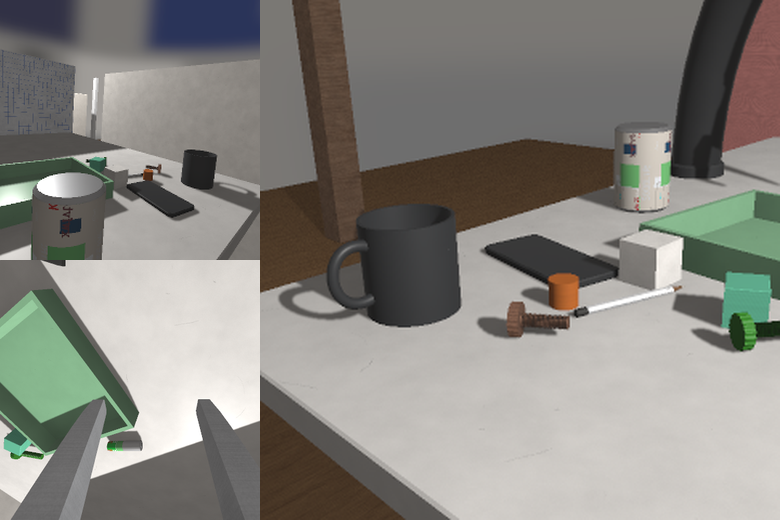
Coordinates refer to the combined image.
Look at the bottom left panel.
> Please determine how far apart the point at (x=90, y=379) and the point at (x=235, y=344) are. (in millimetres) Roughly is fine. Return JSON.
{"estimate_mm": 213}
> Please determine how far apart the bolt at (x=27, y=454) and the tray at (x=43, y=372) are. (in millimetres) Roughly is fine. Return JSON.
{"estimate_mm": 223}
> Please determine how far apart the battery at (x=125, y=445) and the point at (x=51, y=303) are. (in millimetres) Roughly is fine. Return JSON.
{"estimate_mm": 250}
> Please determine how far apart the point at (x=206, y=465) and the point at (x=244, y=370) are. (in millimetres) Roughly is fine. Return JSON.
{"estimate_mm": 200}
